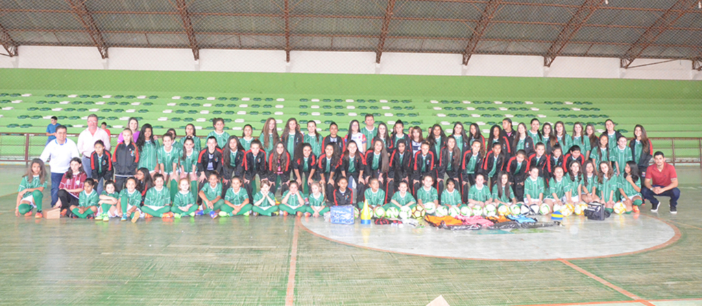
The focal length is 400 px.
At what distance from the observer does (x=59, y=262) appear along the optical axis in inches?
180

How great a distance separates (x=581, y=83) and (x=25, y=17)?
27113 mm

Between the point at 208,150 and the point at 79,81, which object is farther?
the point at 79,81

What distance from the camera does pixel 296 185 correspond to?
7.38 m

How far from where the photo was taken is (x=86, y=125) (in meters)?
17.5

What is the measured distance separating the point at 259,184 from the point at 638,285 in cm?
924

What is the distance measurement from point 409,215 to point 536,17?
15402 mm

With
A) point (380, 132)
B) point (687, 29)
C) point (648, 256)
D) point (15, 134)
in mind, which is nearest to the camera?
point (648, 256)

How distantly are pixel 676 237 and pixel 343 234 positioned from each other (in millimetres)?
4874

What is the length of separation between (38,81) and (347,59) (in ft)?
50.5

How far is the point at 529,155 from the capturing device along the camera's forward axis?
8.91 meters

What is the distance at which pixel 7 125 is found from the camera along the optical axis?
17.0 metres

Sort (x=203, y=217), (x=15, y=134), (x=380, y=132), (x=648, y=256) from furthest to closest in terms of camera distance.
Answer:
(x=15, y=134), (x=380, y=132), (x=203, y=217), (x=648, y=256)

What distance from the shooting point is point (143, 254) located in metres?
4.93

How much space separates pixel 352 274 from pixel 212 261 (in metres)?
1.68

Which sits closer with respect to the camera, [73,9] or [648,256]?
[648,256]

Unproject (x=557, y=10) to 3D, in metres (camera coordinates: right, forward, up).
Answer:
(9.25, 18.14, 6.39)

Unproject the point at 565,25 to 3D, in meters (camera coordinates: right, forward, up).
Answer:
(9.93, 18.73, 5.93)

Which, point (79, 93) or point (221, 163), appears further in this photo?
point (79, 93)

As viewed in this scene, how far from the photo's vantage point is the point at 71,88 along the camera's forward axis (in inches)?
797

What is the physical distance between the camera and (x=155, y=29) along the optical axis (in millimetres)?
18562

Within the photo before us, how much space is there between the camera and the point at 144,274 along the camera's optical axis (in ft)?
13.9

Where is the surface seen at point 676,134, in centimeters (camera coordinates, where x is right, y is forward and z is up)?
(1519, 1883, 88)
